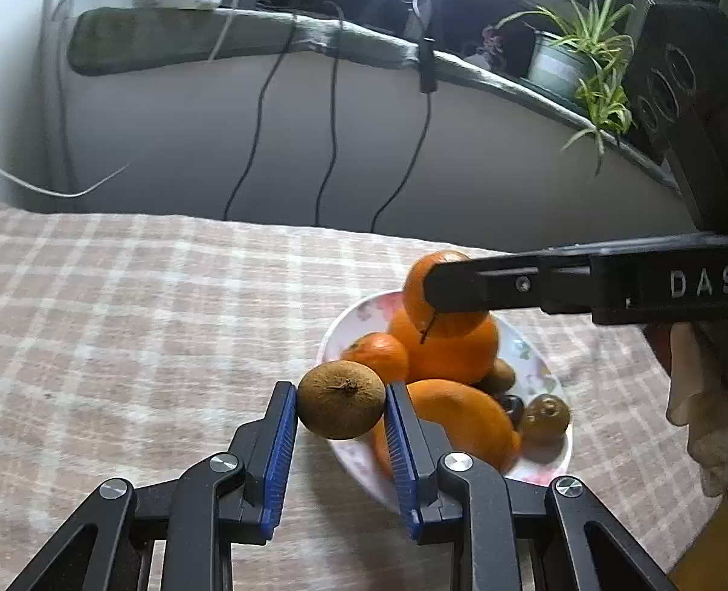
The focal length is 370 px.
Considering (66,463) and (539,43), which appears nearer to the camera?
(66,463)

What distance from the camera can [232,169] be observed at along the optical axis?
1.420 feet

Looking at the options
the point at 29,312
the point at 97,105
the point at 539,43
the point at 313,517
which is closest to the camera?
the point at 313,517

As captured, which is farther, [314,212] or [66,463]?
[314,212]

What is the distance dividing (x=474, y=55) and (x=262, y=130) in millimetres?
849

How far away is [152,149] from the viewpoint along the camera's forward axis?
0.39m

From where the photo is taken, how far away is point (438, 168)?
19.09 inches

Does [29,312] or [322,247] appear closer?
[29,312]

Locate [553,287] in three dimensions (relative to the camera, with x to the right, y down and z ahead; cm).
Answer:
(5.7, -0.2, 10.1)

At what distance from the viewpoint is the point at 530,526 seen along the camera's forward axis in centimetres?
6.5

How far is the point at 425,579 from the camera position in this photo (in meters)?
0.15

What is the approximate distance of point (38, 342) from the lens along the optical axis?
0.18 metres

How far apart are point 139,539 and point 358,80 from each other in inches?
17.84

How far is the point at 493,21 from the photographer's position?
0.92 meters

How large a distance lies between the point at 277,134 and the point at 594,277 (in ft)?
1.36

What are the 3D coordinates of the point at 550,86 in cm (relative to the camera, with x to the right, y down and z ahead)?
(31.3, -34.2, 48.7)

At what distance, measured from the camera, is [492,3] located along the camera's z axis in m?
0.88

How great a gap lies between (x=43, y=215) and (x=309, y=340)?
30.0 centimetres

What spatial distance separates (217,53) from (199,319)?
30.6cm

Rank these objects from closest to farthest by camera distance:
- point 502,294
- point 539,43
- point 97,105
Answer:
point 502,294
point 97,105
point 539,43

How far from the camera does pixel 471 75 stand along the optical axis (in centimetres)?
40.2

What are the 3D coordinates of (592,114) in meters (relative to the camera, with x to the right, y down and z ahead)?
(0.301, -0.233, 0.375)

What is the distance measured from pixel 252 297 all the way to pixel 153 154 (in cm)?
28.7
